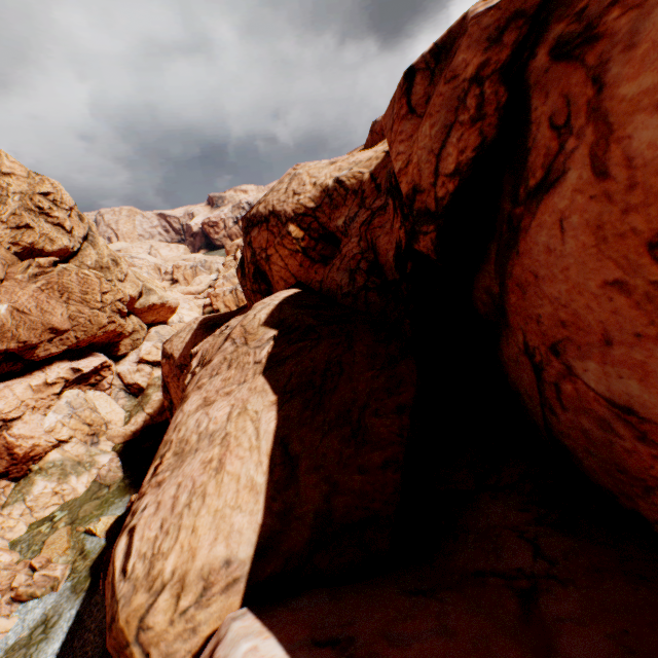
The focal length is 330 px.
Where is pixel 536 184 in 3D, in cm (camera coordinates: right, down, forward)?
(431, -301, 685)

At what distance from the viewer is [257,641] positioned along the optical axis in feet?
17.2

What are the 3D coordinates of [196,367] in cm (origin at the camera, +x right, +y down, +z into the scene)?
(-613, 179, 1527)

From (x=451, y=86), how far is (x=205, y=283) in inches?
2707

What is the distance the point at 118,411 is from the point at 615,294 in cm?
4877

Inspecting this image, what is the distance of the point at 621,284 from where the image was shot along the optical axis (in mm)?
5141

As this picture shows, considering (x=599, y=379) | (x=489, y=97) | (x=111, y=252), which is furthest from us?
(x=111, y=252)

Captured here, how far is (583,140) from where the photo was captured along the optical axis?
18.0 feet

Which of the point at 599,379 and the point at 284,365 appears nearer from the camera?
the point at 599,379

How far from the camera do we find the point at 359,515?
7363mm

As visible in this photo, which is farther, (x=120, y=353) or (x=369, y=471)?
(x=120, y=353)

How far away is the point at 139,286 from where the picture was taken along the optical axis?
148 feet

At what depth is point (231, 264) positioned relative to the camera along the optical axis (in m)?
70.6

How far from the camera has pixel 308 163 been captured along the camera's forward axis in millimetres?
18891

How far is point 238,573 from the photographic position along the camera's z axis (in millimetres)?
6969

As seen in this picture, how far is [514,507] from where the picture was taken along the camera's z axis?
6.99 meters

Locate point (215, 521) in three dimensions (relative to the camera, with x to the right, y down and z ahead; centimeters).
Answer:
(-263, 447, 762)

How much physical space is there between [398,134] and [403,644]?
465 inches

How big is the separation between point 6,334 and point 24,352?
246 centimetres

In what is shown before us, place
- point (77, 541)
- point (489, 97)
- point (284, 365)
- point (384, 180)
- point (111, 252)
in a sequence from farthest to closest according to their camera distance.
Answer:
point (111, 252) > point (77, 541) > point (384, 180) > point (284, 365) > point (489, 97)

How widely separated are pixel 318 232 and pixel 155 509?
13.3 meters

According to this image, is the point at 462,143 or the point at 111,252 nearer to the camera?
the point at 462,143

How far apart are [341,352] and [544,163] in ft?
21.8
